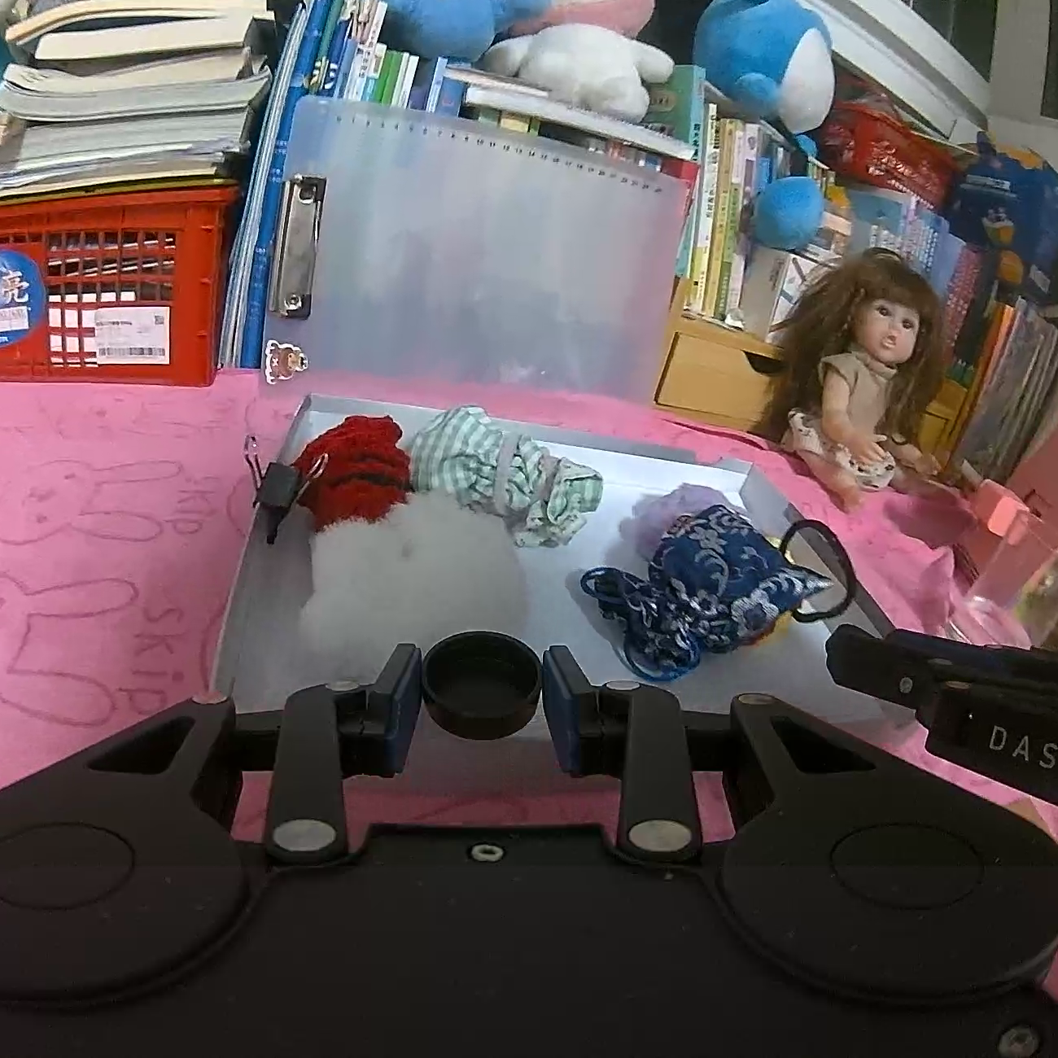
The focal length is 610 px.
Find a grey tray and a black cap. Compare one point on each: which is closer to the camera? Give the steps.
Grey tray: pixel (261, 562), depth ≈ 23.1 cm
Black cap: pixel (483, 684), depth ≈ 15.2 cm
Comparison: 15.2 < 23.1
Closer: black cap
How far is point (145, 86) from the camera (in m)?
0.275
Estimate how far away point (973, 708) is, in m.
0.116
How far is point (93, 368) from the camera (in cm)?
37.4
